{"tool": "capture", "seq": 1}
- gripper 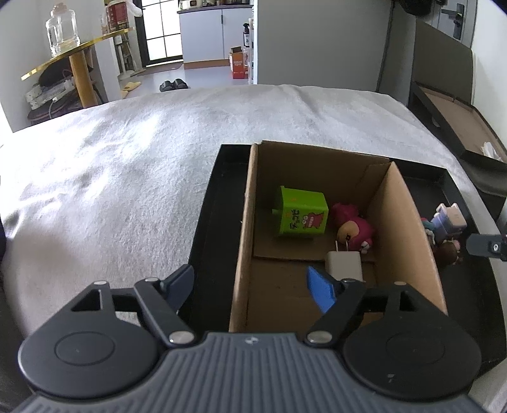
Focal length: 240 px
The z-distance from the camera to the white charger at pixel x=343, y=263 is 21.9 cm.
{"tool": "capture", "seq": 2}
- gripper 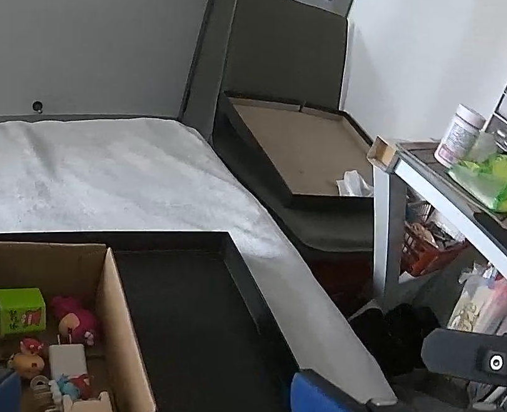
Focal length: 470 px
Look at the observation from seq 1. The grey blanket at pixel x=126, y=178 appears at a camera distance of 35.5 cm.
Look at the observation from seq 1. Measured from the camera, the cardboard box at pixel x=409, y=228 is 18.0 cm away.
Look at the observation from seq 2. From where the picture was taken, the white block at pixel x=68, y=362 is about 40.3 cm away.
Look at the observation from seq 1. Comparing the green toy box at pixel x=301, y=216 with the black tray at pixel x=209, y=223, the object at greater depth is the black tray.
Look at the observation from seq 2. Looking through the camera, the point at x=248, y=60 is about 111.2 cm away.
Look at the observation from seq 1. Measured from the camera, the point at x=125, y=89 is 197.6 cm away.
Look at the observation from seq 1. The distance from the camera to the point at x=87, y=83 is 76.5 cm.
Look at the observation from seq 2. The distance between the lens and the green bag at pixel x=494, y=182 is 56.7 cm.
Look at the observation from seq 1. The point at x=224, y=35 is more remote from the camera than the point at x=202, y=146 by 165.2 cm.
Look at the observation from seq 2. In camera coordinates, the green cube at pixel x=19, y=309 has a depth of 39.9 cm.
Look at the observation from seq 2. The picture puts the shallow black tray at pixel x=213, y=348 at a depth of 52.7 cm.
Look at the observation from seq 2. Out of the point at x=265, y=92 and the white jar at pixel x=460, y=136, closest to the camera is the white jar at pixel x=460, y=136.
